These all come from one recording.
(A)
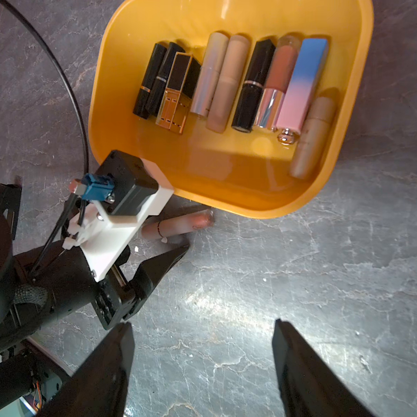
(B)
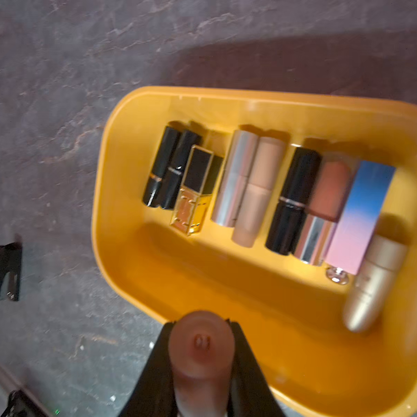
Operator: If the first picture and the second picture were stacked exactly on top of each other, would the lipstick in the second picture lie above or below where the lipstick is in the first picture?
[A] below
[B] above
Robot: A
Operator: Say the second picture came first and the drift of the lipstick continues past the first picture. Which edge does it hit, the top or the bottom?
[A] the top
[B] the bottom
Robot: A
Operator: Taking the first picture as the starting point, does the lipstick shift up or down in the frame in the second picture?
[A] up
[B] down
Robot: B
